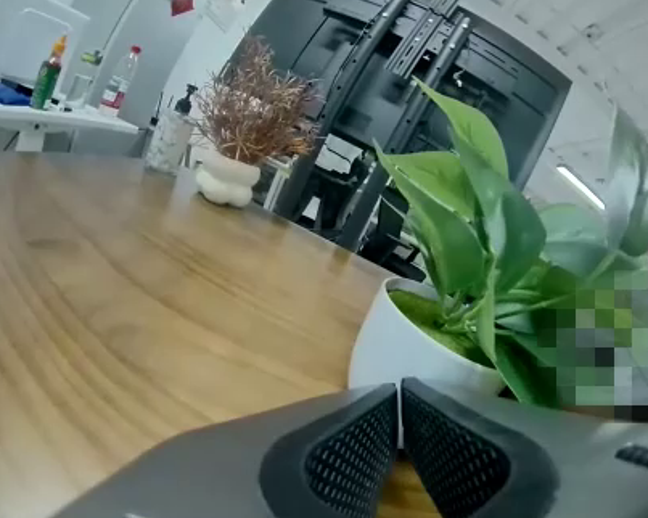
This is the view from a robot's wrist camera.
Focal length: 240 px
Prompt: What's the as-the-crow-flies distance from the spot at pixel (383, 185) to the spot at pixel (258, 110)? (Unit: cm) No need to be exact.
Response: They're about 39 cm apart.

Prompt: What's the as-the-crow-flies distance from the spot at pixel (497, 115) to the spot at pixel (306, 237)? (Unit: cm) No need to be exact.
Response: They're about 75 cm apart.

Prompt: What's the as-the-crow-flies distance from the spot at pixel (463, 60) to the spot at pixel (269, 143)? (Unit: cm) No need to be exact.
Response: They're about 64 cm apart.

